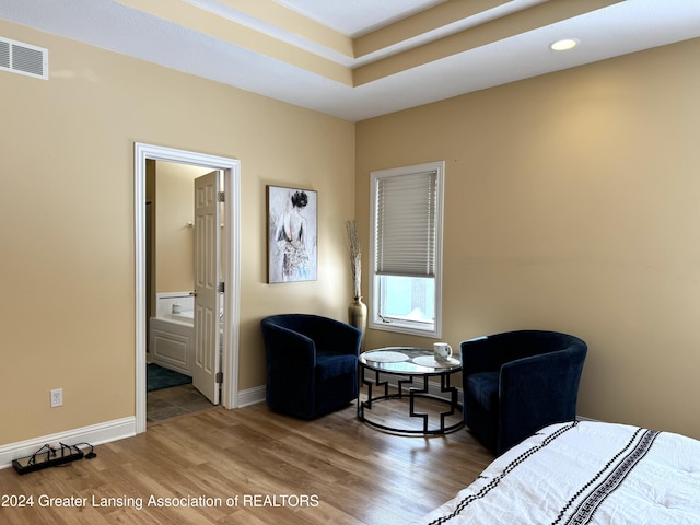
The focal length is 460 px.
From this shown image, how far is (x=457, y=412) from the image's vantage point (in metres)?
3.94

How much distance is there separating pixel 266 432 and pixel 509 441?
1768 millimetres

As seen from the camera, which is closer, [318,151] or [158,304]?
[318,151]

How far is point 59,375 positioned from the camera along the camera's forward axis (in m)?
3.07

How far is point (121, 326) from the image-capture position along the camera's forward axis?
3.36 metres

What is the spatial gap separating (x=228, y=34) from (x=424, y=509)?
319 cm

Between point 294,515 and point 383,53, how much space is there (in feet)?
10.7

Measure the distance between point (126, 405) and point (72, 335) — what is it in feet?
2.16

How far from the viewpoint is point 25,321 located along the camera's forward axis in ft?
9.63

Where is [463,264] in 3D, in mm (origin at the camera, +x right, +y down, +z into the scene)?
(1030, 15, 4188)

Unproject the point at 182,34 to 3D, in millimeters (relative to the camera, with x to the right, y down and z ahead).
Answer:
(-1092, -1484, 2996)

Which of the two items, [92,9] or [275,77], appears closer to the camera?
[92,9]

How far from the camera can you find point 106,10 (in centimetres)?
269

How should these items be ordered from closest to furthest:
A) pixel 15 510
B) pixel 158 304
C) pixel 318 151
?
1. pixel 15 510
2. pixel 318 151
3. pixel 158 304

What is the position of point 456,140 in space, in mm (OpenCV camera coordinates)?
(976, -1116, 4215)

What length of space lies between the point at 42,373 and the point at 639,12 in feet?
14.1

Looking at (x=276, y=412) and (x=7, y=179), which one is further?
(x=276, y=412)

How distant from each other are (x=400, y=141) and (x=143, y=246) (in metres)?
2.62

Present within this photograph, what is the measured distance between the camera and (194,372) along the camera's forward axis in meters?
4.67

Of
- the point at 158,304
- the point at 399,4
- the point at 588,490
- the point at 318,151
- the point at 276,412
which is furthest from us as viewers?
the point at 158,304

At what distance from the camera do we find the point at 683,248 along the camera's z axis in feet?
10.0

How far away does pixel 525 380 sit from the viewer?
2.93 metres

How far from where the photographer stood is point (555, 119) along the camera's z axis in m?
3.62
